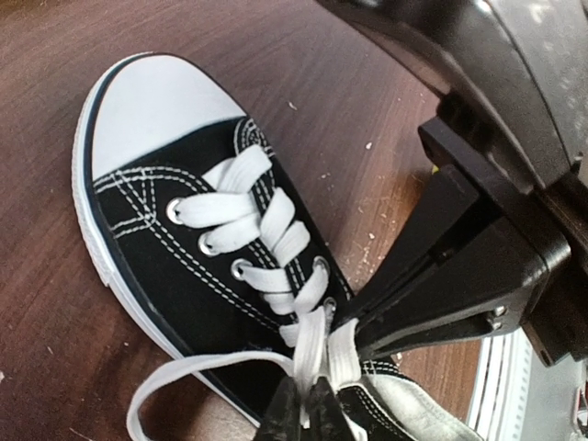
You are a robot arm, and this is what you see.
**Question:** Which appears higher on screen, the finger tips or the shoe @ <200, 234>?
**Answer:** the shoe @ <200, 234>

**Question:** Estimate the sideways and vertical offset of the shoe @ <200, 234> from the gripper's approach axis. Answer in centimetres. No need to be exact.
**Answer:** 4 to the left / 4 up

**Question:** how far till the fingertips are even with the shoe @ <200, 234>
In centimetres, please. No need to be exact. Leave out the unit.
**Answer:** 3

